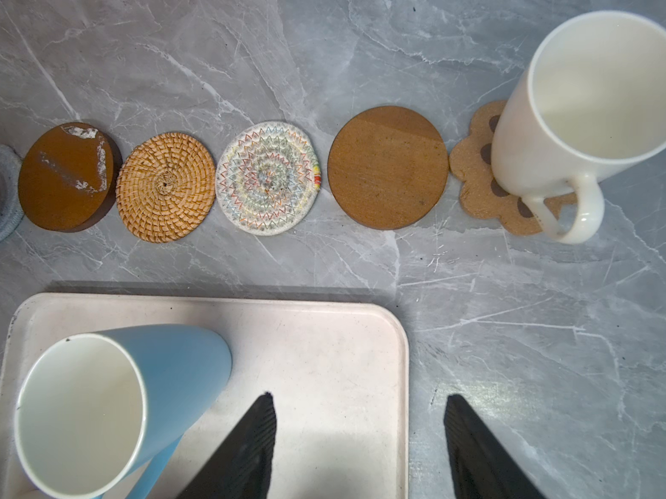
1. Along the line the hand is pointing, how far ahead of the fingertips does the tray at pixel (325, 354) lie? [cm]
12.3 centimeters in the pointing direction.
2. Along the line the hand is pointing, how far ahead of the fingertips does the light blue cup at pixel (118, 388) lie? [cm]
8.5 centimeters in the pointing direction.
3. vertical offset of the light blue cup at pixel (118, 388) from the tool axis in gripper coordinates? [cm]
Shift 9.5 centimeters down.
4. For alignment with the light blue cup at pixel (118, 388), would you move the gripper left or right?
Left, judging by the image.
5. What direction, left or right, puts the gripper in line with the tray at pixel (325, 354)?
Left, as far as I can tell.
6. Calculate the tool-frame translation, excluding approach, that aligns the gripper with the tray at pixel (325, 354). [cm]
It's 3.2 centimeters left and 10.5 centimeters down.
